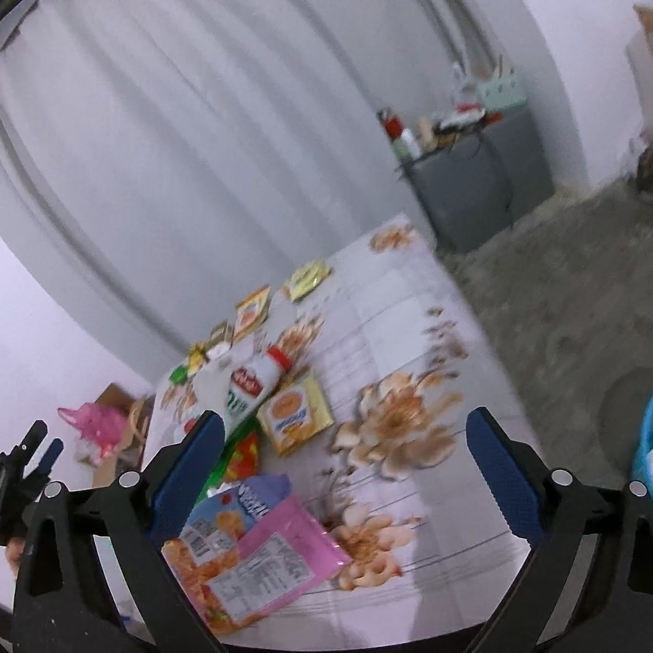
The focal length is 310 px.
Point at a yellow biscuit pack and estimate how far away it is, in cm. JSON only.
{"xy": [296, 415], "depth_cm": 36.0}
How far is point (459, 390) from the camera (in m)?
0.282
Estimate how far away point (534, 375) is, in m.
0.680
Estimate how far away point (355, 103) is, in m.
0.831
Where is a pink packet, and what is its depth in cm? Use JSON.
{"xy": [284, 553], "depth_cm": 22.6}
